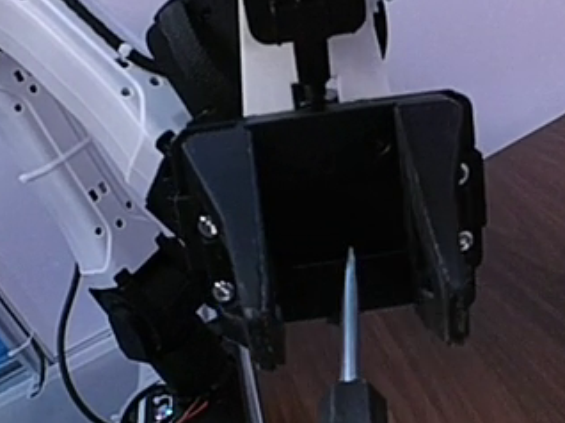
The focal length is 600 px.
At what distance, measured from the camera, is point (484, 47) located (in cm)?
69.3

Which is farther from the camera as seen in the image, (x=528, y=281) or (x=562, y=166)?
(x=562, y=166)

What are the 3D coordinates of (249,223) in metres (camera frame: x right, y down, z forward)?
(-0.008, 0.003, 0.147)

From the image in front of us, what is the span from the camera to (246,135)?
174 mm

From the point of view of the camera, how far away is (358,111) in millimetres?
179

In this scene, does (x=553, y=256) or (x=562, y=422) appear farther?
(x=553, y=256)

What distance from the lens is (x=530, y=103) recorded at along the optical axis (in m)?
0.726

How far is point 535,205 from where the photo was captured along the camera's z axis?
541 millimetres

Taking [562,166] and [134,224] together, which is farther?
[562,166]

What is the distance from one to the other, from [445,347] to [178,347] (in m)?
0.218

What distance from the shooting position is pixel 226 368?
0.528 meters

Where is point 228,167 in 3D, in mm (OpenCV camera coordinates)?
(-15, -12, 165)

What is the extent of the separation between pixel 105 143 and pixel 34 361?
1.693ft

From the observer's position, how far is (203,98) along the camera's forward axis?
0.290 metres

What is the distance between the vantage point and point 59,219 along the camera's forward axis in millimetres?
433

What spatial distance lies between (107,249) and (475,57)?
495mm

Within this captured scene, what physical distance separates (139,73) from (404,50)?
1.434 feet

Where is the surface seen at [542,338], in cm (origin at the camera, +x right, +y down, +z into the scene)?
(18.5, 9.3, 39.9)

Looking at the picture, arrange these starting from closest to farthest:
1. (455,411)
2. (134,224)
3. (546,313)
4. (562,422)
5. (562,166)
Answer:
(562,422) < (455,411) < (546,313) < (134,224) < (562,166)

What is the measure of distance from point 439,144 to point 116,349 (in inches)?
24.56

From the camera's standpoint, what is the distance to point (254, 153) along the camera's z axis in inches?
7.18

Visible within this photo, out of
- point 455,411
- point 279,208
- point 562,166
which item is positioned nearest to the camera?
point 279,208

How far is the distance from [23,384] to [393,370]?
521 mm
